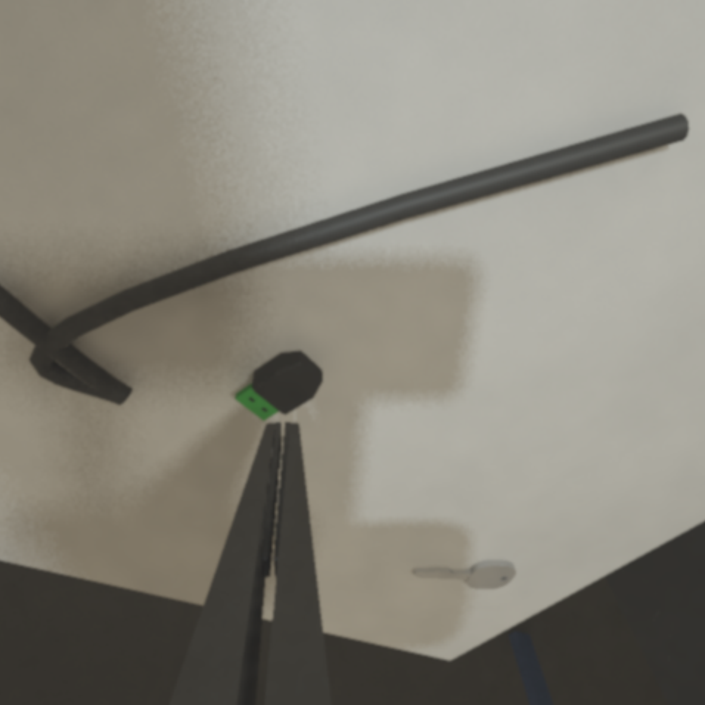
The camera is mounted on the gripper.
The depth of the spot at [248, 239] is 13.1 centimeters.
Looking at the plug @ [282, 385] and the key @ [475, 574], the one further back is the key.
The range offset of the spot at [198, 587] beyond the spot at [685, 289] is 9.5 centimeters.
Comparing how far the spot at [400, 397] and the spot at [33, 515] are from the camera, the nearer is the spot at [400, 397].
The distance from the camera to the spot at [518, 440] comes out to 19.4 centimeters.
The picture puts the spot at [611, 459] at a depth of 20.7 centimeters.
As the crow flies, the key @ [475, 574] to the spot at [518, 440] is 10.0 centimeters.
